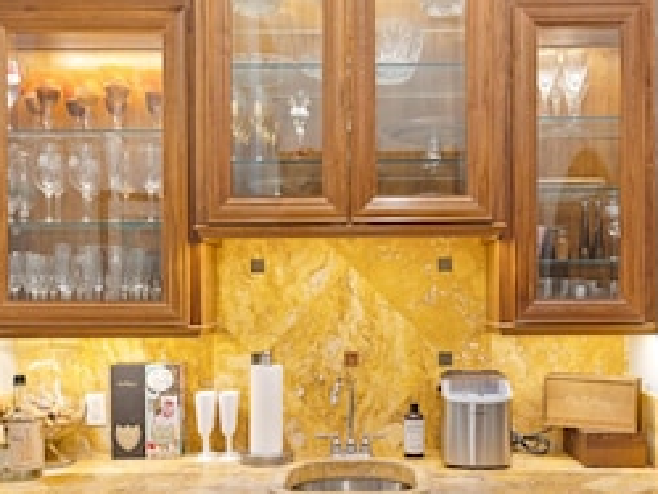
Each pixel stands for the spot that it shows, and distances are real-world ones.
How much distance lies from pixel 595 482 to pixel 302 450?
1.02 meters

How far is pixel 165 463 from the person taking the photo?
2863mm

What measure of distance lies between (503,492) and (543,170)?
1.02 metres

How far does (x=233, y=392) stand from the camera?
2983 mm

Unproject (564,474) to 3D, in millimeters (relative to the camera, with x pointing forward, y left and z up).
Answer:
(2659, -732, -711)

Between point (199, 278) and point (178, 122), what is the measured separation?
503 mm

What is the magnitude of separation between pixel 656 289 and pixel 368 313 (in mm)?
964

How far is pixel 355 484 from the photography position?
2.85 m

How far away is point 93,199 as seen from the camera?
285 centimetres

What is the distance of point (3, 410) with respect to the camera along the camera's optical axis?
288 cm

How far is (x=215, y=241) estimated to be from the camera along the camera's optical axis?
2946mm

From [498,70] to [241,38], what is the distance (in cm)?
79

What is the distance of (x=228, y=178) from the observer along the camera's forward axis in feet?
8.80

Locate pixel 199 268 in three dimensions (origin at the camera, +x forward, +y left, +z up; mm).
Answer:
(2843, 422, -75)

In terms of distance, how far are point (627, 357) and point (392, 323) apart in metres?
0.83

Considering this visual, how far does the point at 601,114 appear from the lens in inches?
110

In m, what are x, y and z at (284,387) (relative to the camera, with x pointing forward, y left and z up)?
(3.04, 0.16, -0.50)

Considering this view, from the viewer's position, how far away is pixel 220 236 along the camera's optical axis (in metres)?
2.68
